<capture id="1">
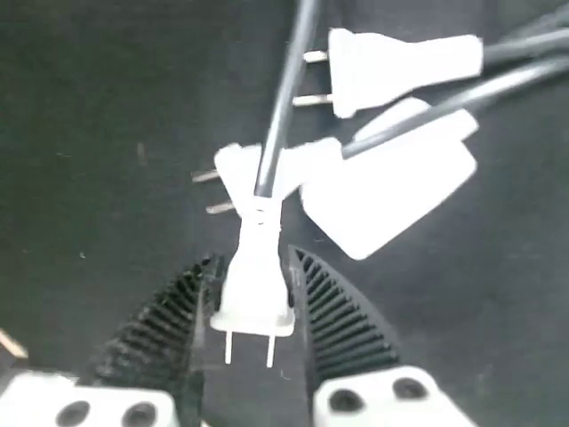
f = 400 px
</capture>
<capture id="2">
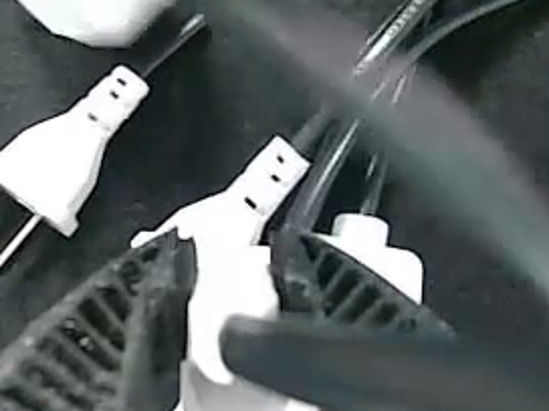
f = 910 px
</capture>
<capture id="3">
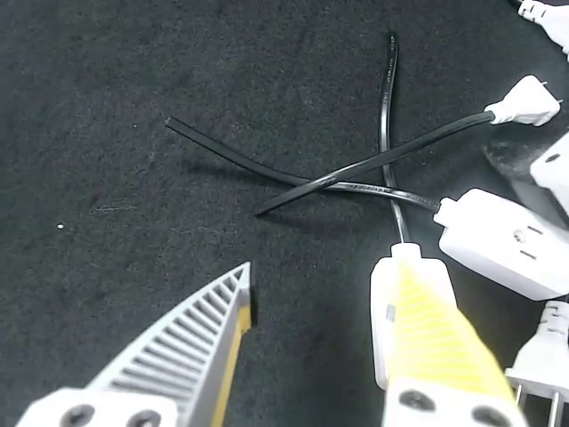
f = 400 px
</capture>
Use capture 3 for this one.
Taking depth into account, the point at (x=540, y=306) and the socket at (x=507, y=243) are four centimetres apart.
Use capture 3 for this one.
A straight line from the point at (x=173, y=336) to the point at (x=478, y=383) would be seven centimetres long.
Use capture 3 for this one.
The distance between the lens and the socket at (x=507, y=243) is sixteen centimetres.
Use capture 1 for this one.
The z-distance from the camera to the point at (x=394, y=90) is eleven centimetres.
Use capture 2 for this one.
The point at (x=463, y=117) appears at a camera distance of twenty-one centimetres.
